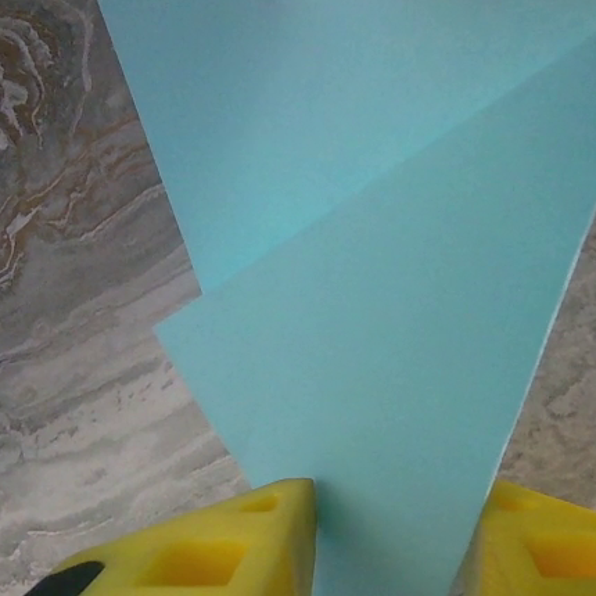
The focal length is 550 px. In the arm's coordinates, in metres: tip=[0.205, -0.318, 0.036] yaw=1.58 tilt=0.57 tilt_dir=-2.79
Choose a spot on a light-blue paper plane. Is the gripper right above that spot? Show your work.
Light-blue paper plane: at (386, 143)
Spot straight below the gripper: (383, 507)
Gap right in the picture ~ -0.002 m
Gap up in the picture ~ 0.069 m
Picture right, in the arm's axes = (cos(yaw), sin(yaw)) = (cos(1.58), sin(1.58)) = (-0.009, 1.000)
Picture up, in the arm's axes = (-sin(yaw), cos(yaw)) = (-1.000, -0.009)
Move = gap right * picture right + gap up * picture up = -0.002 * (-0.009, 1.000) + 0.069 * (-1.000, -0.009) = (-0.069, -0.003) m
New position = tip + move = (0.205, -0.318) + (-0.069, -0.003) = (0.136, -0.321) m
Length of the move = sqrt((-0.069)**2 + (-0.003)**2) = 0.069 m
Lined up (within 0.02 m)? 0.069 >= 0.02, so no
